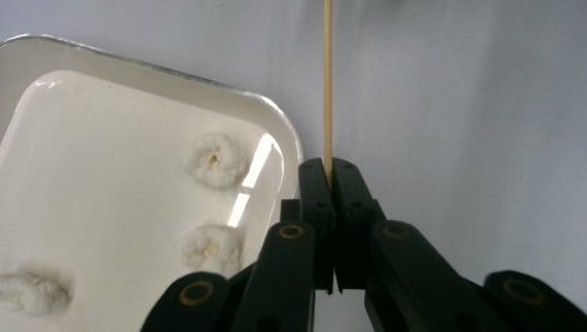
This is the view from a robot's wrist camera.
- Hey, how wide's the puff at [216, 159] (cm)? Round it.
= 2
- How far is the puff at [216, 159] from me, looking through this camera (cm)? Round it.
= 13
